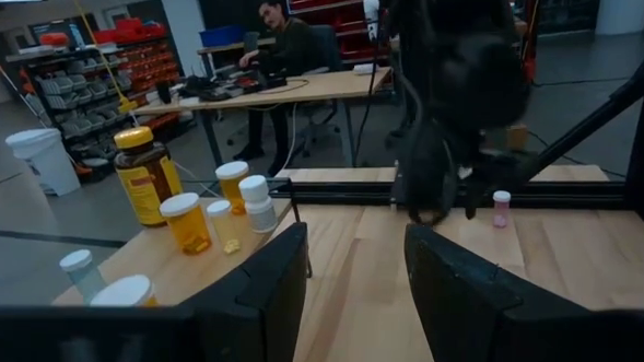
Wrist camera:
What's the length of the vector from the person at pixel column 284, row 41 to pixel column 297, row 133?
Answer:
0.92 m
How far are pixel column 75, row 25 and pixel column 551, row 7 from each other?
Answer:
6.24 m
Report the depth value at the person at pixel column 284, row 41.
Answer:
3.03 m
What is the Euclidean distance between pixel column 229, row 45 and pixel column 35, row 293?
Answer:
3.73 m
